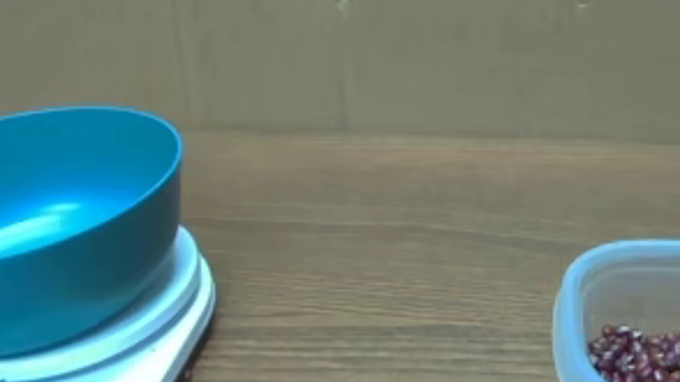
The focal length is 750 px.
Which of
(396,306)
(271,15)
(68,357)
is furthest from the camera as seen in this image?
(271,15)

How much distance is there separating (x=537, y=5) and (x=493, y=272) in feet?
0.766

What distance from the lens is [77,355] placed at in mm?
356

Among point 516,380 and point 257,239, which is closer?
point 516,380

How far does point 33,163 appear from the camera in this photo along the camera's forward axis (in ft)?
1.483

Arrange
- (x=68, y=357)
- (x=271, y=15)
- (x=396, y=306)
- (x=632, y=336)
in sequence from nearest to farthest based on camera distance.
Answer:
1. (x=632, y=336)
2. (x=68, y=357)
3. (x=396, y=306)
4. (x=271, y=15)

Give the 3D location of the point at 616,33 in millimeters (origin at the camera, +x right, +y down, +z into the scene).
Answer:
(214, -121, 562)

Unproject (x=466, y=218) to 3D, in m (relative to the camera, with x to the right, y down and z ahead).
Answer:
(0.087, 0.019, 0.510)

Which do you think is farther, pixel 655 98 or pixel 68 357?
pixel 655 98

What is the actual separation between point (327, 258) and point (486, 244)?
102mm

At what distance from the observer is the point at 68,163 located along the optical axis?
1.491 feet

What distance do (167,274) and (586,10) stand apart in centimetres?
36.8

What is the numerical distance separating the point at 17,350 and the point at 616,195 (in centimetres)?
38.6

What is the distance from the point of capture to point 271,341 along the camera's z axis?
16.19 inches

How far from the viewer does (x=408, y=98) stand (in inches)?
24.84

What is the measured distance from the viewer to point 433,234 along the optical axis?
0.495m

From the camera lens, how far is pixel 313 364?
1.284 feet

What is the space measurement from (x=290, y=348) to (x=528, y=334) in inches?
4.97

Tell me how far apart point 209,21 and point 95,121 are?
0.230 m

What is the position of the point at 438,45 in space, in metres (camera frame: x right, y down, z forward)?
(0.081, -0.119, 0.604)

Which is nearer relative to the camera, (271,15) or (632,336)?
(632,336)

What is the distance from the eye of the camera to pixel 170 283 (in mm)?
396

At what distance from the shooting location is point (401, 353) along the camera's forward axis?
394 mm
